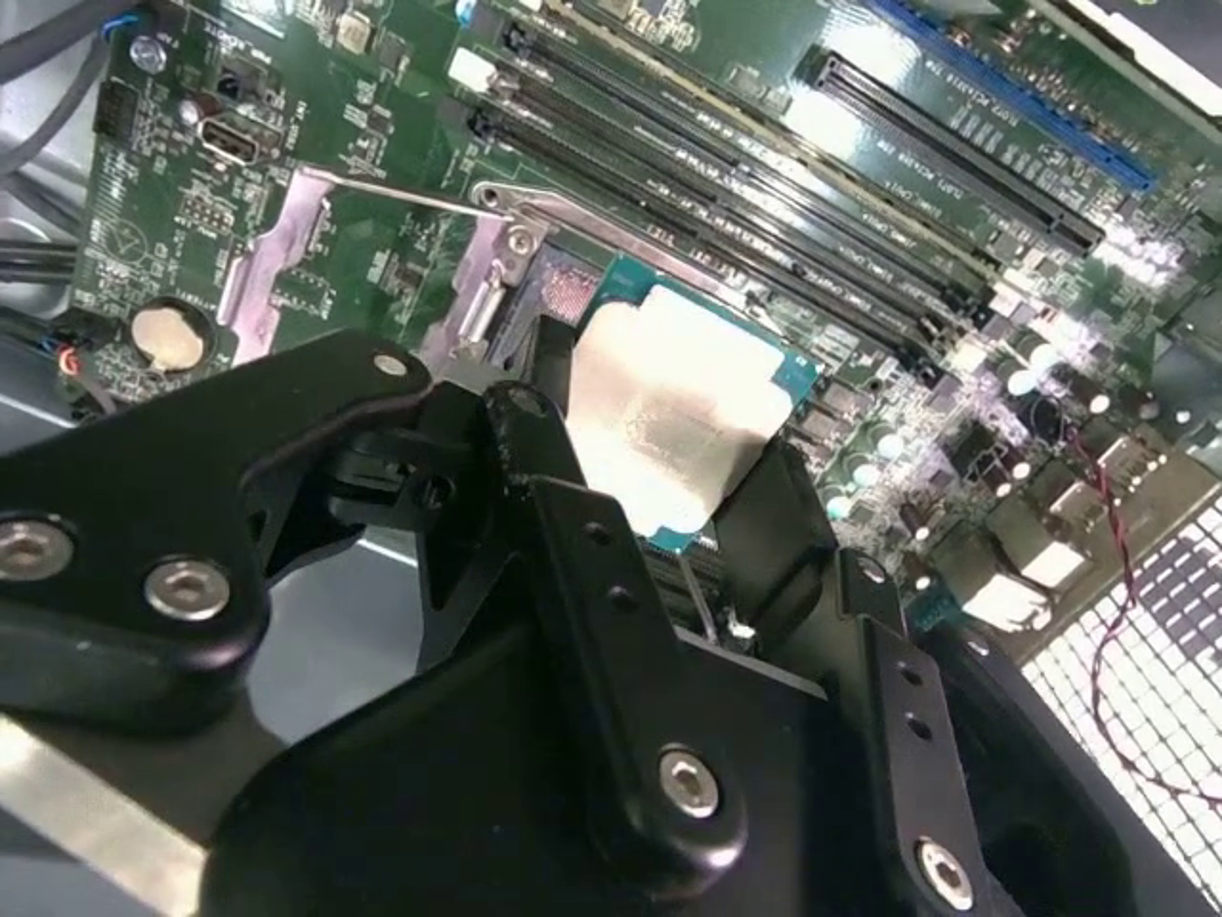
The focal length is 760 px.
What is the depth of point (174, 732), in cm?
5.9
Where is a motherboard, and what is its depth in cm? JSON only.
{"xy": [951, 199], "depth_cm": 20.1}
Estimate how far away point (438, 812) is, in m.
0.06
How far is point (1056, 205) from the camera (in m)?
0.19
